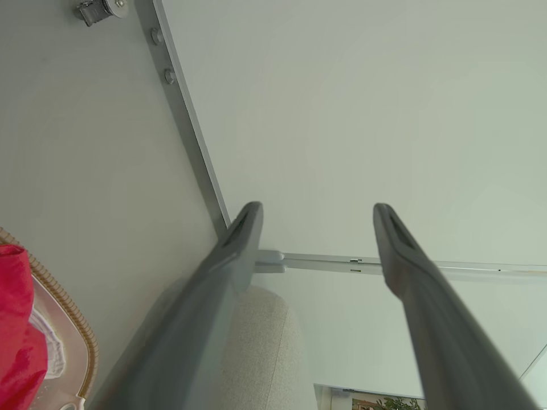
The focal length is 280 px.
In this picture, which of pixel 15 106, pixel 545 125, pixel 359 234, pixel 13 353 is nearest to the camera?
pixel 13 353

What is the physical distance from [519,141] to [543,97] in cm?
9.6

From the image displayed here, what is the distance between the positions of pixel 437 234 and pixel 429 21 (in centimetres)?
53.9

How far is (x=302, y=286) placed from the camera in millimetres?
1033

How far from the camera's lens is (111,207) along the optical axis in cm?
59.6

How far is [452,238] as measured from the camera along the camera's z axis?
2.402 ft

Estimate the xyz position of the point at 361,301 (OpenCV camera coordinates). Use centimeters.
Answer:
(32.7, 35.7, 100.9)

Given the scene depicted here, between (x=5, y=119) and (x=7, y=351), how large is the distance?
0.313 m

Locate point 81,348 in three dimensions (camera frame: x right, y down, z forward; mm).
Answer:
(-252, 189, 395)

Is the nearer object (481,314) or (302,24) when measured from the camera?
(302,24)

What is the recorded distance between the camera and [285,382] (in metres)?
0.592

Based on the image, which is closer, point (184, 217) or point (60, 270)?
point (60, 270)

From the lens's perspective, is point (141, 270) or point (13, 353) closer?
point (13, 353)

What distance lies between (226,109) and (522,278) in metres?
0.963

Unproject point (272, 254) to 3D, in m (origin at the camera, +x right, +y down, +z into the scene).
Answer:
(-0.001, 0.167, 0.957)

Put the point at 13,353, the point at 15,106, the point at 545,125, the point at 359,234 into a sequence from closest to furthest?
the point at 13,353, the point at 15,106, the point at 545,125, the point at 359,234

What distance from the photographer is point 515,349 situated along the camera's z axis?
3.075 feet

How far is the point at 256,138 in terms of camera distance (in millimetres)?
707

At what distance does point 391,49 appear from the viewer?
0.503 meters

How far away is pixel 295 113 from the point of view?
63.9 centimetres

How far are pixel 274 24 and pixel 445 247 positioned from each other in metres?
0.729

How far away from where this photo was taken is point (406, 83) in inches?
20.91

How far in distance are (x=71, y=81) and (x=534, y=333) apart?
4.850ft
